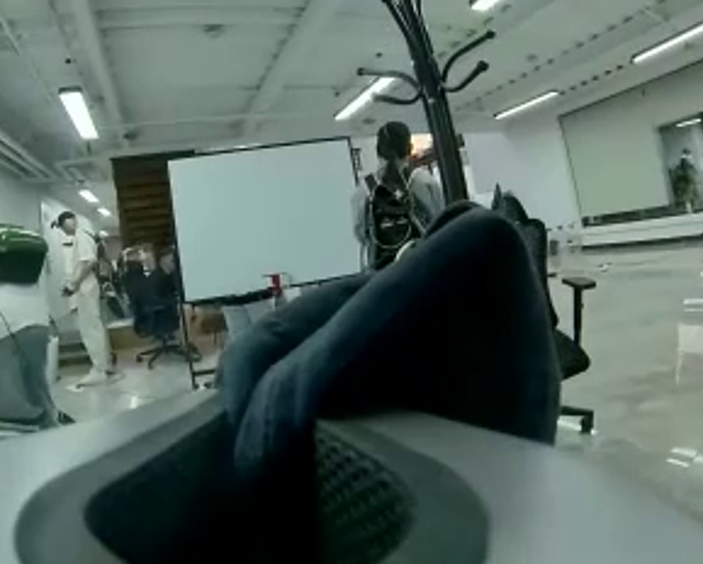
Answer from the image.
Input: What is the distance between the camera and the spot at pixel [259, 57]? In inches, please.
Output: I'd estimate 119.7 in.
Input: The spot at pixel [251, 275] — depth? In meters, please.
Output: Somewhere near 2.195 m.
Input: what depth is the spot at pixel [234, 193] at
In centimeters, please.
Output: It's about 212.1 cm away.
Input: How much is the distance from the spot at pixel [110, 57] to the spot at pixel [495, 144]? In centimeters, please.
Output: My estimate is 524.7 cm.
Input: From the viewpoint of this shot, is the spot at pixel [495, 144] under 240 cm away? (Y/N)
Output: N
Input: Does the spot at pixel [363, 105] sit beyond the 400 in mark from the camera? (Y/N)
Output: N
